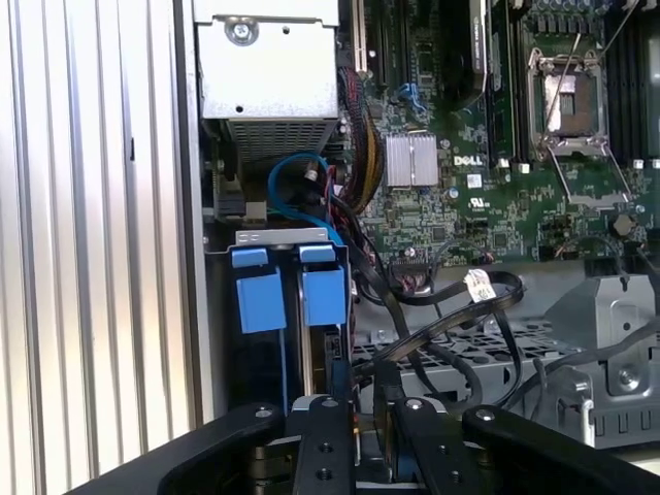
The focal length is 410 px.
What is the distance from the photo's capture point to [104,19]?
0.333 m

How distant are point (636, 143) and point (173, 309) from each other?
1.449 ft

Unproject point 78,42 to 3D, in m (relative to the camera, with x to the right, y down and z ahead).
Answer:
(-0.206, -0.171, 0.329)

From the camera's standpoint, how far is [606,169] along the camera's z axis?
37.5 centimetres

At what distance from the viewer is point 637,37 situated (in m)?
0.371

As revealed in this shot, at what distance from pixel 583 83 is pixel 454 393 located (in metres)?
0.305

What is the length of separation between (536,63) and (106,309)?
0.429 metres

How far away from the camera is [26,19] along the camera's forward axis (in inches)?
12.70

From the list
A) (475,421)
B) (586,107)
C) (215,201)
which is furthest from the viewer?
(586,107)

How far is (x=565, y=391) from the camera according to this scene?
23.2cm

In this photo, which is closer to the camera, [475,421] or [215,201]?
[475,421]

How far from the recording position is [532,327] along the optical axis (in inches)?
14.65

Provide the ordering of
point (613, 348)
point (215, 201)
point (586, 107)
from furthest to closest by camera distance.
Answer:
point (586, 107) → point (613, 348) → point (215, 201)

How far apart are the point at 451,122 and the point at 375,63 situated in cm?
8.1

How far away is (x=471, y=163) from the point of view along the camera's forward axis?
35.4 cm

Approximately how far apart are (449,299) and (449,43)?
0.213 metres

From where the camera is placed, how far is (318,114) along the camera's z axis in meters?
0.189

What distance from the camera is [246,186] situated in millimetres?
267

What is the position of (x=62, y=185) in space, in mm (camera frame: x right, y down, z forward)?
(-217, -54, 327)

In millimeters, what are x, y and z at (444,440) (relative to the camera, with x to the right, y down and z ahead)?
(26, 43, 93)

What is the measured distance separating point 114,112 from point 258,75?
212 millimetres

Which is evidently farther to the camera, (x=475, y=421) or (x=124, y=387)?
(x=124, y=387)
